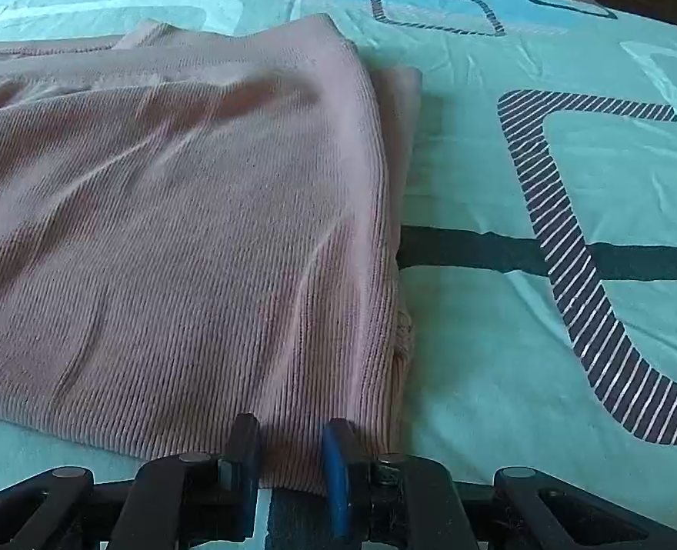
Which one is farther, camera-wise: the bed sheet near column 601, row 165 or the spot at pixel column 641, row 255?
I think the bed sheet near column 601, row 165.
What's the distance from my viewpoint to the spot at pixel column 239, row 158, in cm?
Around 24.0 centimeters.
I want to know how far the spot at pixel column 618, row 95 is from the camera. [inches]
The camera is 14.0 inches from the spot at pixel column 618, row 95.
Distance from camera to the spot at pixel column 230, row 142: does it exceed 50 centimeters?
No.
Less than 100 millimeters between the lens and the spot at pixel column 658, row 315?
No.
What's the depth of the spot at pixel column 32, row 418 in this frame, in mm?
Approximately 145 millimeters.
